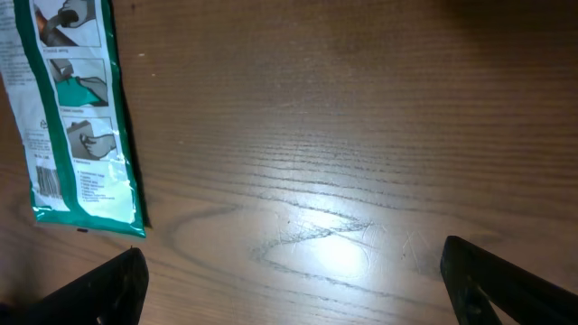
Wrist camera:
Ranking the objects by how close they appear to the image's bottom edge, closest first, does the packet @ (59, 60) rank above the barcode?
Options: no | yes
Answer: no
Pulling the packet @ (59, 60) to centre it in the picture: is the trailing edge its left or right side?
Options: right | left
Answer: left
